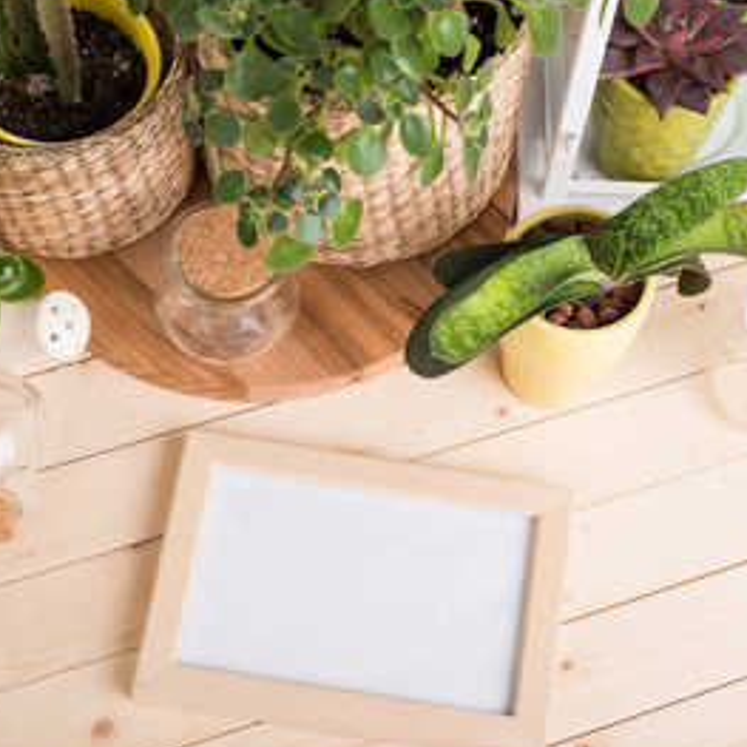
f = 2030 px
Prompt: camera to the yellow flower pot @ <83, 4> distance pls
No need to be exact.
Response: 957 millimeters

Prompt: what depth is the spot at <370, 694> at
No need to be exact.
Response: 911 millimeters

Prompt: Taking depth into account, what's the distance between the blank white mat @ <359, 592> and the yellow flower pot @ <83, 4>? No need to be exact.
Response: 305 millimeters

Prompt: please estimate depth for the blank white mat @ <359, 592>
No need to be exact.
Response: 931 millimeters

Prompt: Along the viewing direction, how far away is the wicker basket @ <399, 191>? No need to be exact.
Response: 909 millimeters

Prompt: Please determine how far apart the wicker basket @ <399, 191> and the spot at <251, 597> are. No need to be exact.
Response: 197 millimeters

